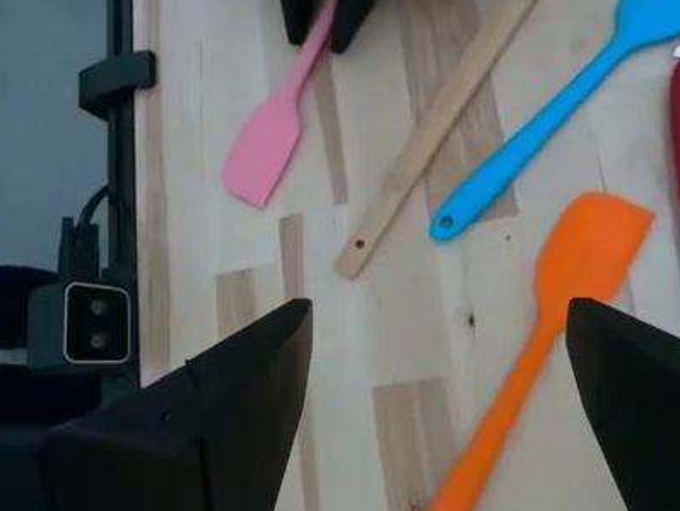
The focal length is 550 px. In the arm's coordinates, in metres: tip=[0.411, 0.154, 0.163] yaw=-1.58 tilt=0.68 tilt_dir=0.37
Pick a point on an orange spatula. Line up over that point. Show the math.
Orange spatula: at (539, 335)
Spot straight below the gripper: (512, 350)
Gap right in the image ≈ 0.013 m
Gap up in the image ≈ 0.006 m
Image right, in the arm's axes = (cos(yaw), sin(yaw)) = (cos(-1.58), sin(-1.58)) = (-0.009, -1.000)
Image up, in the arm's axes = (-sin(yaw), cos(yaw)) = (1.000, -0.009)
Move = gap right · image right + gap up · image up = 0.013 · (-0.009, -1.000) + 0.006 · (1.000, -0.009) = (0.006, -0.013) m
Target = tip + move = (0.411, 0.154) + (0.006, -0.013) = (0.417, 0.141) m
Distance to move = √(0.006² + (-0.013)²) = 0.014 m
Lined up before the move (within 0.02 m)? 0.014 < 0.02, so yes
